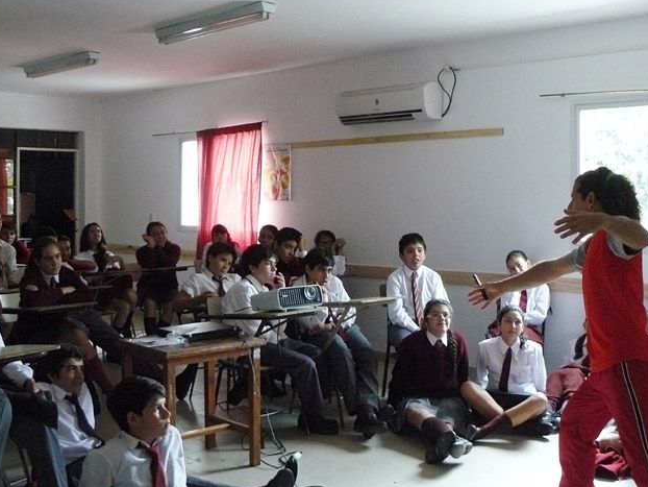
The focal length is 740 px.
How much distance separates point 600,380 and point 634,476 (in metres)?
0.28

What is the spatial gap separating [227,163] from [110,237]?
2394 millimetres

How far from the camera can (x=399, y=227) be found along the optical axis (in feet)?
18.6

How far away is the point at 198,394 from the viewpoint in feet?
15.6

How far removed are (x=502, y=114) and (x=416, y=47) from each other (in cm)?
85

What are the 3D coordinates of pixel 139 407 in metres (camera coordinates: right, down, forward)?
(-0.58, 0.52, 2.33)

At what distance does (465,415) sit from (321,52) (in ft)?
9.85

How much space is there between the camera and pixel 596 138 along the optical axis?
4654 millimetres

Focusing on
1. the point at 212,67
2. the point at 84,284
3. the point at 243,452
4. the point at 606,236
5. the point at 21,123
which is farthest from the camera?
the point at 21,123

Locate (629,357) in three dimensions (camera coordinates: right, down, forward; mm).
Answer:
(878, 326, 2105)

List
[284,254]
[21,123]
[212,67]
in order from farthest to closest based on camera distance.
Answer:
1. [21,123]
2. [212,67]
3. [284,254]

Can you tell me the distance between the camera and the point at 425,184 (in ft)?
18.0

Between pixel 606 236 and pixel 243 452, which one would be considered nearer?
pixel 606 236

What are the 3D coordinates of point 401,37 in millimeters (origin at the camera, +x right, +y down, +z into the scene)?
(526, -1397, 4974)

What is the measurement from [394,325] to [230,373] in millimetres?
1080

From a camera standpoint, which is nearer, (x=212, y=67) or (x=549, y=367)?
(x=549, y=367)

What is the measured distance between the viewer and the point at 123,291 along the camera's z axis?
570cm

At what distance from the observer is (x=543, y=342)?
473cm

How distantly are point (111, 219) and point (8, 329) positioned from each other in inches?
178

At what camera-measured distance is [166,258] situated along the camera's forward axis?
606 cm

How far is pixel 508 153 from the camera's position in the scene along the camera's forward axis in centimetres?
505

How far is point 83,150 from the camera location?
8.62m

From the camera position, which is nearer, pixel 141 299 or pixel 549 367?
pixel 549 367
